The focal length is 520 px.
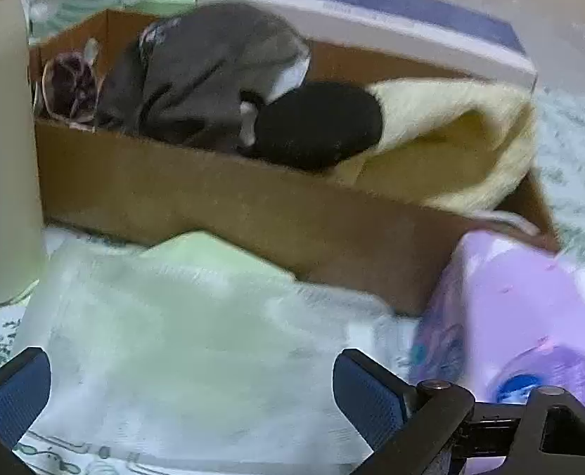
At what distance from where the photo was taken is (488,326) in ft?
0.562

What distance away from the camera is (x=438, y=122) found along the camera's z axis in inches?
9.76

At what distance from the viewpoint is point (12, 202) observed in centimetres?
20.4

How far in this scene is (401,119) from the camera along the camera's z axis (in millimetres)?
252

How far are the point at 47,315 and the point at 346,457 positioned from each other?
14.7 cm

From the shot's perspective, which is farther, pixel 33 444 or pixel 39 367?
pixel 33 444

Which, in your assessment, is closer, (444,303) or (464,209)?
(444,303)

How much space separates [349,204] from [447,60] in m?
0.312

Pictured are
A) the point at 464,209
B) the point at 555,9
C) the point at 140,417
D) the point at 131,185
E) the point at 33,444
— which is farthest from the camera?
the point at 555,9

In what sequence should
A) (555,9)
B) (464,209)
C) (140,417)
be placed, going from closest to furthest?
(140,417)
(464,209)
(555,9)

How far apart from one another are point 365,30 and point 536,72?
0.171m

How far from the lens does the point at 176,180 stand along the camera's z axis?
0.235 m

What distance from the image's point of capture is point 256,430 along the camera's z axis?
19.9 centimetres

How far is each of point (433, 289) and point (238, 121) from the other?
12.5 centimetres

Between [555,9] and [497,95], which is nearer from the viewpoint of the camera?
[497,95]

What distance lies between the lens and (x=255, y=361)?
22.5 cm

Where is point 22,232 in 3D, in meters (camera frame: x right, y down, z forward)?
(-0.122, -0.002, 0.217)

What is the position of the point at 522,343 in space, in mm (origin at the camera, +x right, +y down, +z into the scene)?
(78, 34, 161)

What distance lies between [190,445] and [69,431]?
48 mm

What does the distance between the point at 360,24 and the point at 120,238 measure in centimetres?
33.3

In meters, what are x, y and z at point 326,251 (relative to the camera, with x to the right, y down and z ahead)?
(0.016, 0.007, 0.243)

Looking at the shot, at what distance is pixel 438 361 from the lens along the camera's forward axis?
7.78 inches

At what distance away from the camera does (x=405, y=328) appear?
0.831 feet
